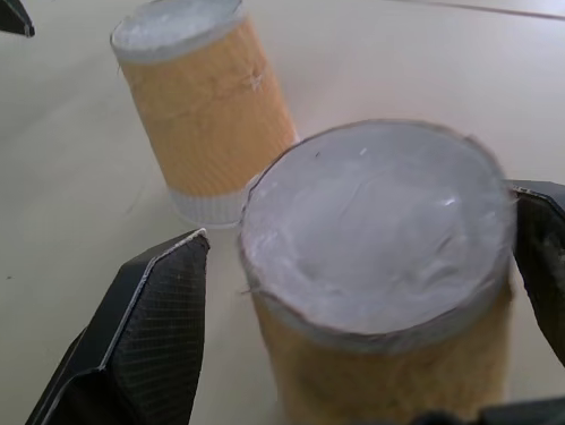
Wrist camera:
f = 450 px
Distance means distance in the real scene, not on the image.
distance the point at x=272, y=218 to the point at x=397, y=248:
0.025 meters.
closest to lens, the point at x=541, y=209 or the point at x=165, y=15:
The point at x=541, y=209.
the point at x=208, y=50 distance to camera:
0.162 meters.
larger camera distance the point at x=256, y=62 or the point at x=397, y=248:
The point at x=256, y=62.
dist the point at x=256, y=62 to the point at x=165, y=15:
0.038 meters.
point-to-point distance the point at x=478, y=187–the point at x=208, y=50:
0.116 meters.
